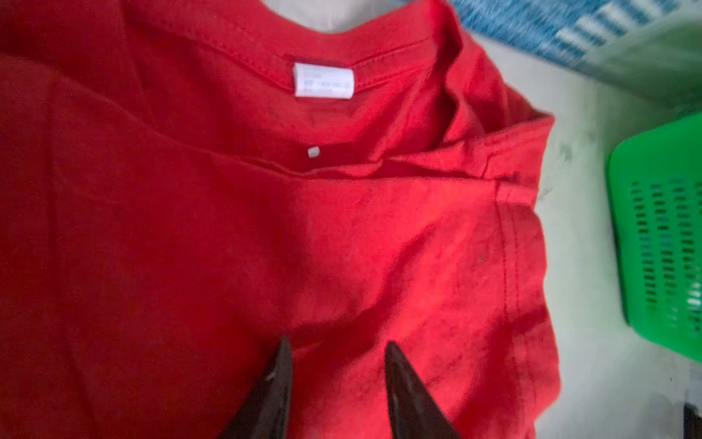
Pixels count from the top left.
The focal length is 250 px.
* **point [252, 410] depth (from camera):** 2.5 inches
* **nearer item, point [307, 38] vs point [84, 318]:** point [84, 318]
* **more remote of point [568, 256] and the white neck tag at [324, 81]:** point [568, 256]
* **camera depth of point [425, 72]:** 5.2 inches
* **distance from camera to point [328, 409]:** 3.8 inches
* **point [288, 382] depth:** 3.1 inches
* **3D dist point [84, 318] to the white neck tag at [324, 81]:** 4.5 inches
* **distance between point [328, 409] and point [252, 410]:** 1.9 inches
